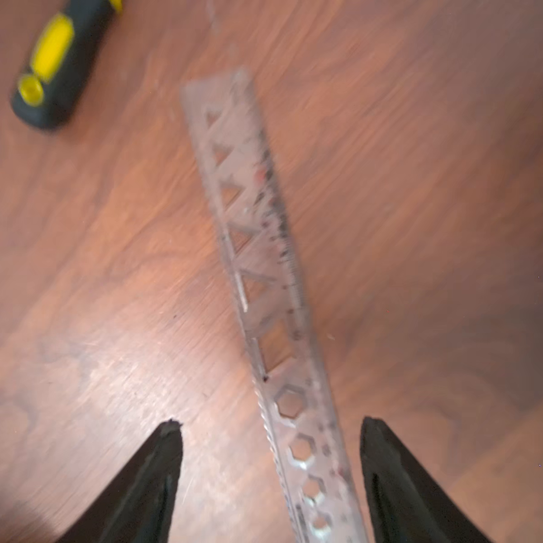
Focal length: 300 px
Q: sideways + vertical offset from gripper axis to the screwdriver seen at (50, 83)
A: left by 3.5 inches / up by 3.7 inches
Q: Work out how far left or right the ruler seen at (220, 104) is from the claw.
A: left by 1.0 inches
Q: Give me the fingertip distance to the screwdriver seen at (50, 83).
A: 5.9 inches
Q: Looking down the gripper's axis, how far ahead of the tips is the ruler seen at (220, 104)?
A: 3.1 inches
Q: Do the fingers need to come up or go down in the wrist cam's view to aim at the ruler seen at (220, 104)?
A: up
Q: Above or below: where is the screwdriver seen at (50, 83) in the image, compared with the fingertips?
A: above
